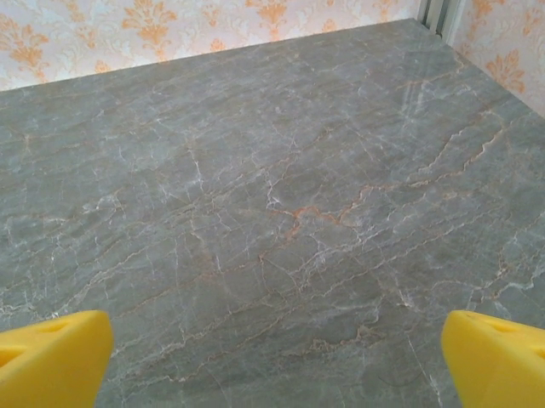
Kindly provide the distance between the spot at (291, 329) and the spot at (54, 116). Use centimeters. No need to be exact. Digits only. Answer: 31
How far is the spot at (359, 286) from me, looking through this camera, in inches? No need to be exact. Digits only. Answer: 7
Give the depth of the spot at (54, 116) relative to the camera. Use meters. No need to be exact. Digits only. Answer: 0.32
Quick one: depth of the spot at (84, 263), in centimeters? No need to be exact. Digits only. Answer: 21
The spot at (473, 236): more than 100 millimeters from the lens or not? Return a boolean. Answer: true
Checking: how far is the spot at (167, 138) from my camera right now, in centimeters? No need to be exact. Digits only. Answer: 28
